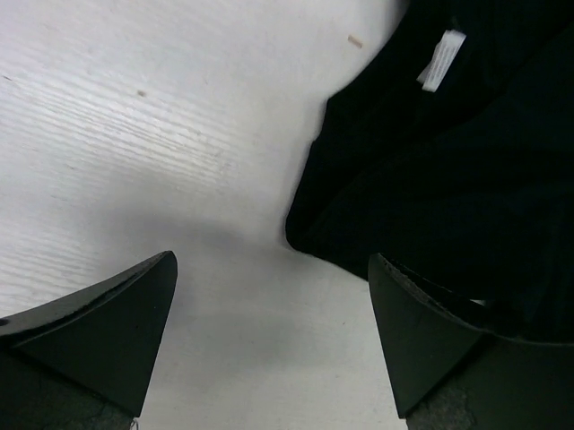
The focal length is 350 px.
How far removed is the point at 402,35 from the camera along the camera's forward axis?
0.197 meters

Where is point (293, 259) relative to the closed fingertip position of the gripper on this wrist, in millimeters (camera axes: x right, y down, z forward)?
(10, 7, 47)

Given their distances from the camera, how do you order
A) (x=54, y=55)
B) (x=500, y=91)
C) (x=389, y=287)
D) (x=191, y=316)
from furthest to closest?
(x=500, y=91) > (x=191, y=316) > (x=54, y=55) > (x=389, y=287)

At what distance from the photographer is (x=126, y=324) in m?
0.099

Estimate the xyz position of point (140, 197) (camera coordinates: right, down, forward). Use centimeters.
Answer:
(-7.0, -1.0, 16.4)

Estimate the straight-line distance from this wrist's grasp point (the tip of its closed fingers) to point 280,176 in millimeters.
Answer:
55

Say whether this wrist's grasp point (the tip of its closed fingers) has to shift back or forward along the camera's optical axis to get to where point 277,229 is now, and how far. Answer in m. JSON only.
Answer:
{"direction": "forward", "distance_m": 0.042}

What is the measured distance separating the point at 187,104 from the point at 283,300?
0.385 feet

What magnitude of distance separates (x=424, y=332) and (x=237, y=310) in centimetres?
12.1

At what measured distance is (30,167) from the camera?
14.7 centimetres

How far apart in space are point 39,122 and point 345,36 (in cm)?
16.1

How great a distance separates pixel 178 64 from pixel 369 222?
0.135 metres

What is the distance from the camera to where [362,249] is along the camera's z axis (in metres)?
0.207

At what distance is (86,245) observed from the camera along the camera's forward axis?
0.521 feet

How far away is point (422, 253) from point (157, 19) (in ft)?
0.652

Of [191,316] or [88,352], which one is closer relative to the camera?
[88,352]

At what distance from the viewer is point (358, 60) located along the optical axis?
0.197 metres

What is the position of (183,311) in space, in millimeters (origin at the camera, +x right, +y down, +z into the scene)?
(-53, 49, 178)

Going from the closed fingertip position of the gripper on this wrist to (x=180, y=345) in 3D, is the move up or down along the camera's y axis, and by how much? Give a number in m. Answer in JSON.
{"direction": "down", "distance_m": 0.050}

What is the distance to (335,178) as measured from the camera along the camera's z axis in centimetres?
19.5

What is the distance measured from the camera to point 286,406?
0.678 feet

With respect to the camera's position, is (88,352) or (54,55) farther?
(54,55)

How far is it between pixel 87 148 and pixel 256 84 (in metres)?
0.087

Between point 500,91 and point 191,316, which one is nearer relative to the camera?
point 191,316

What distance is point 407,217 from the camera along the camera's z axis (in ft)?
0.702

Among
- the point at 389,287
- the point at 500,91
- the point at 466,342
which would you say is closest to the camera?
the point at 466,342

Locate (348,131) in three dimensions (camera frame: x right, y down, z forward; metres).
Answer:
(0.036, -0.049, 0.194)
